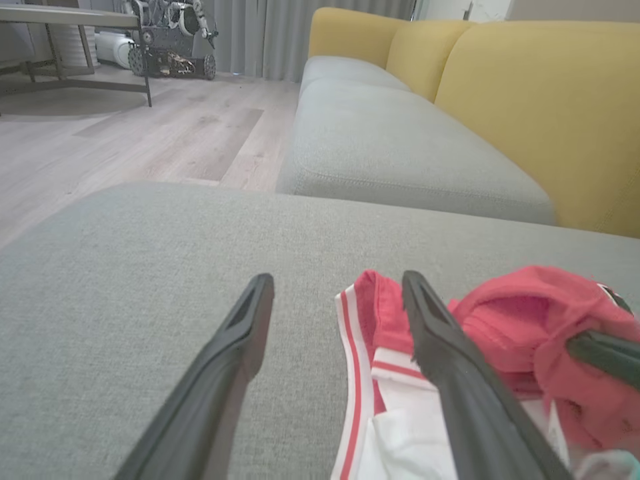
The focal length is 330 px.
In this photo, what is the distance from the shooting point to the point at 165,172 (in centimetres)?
128.3

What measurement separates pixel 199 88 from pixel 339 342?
2.88 meters

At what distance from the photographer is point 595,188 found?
1.982ft

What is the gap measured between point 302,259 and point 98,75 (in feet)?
10.32

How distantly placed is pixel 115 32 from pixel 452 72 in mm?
2934

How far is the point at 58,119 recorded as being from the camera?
164.0 cm

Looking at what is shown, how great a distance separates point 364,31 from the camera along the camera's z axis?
2.49m

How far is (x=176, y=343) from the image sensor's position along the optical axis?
0.680 ft

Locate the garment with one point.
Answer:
(509, 313)

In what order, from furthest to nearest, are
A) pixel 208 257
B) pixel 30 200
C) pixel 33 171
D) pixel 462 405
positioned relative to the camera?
pixel 33 171, pixel 30 200, pixel 208 257, pixel 462 405

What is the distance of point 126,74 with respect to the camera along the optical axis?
2.73m

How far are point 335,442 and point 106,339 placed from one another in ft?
0.51

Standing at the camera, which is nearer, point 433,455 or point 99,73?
point 433,455

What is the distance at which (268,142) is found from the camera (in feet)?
5.66

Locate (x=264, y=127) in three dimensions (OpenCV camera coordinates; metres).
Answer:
(-0.325, -0.666, 1.966)

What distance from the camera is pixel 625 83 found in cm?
56.6

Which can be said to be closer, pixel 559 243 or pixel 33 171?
pixel 559 243

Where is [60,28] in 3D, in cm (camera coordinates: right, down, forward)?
(-178.8, -146.1, 228.0)
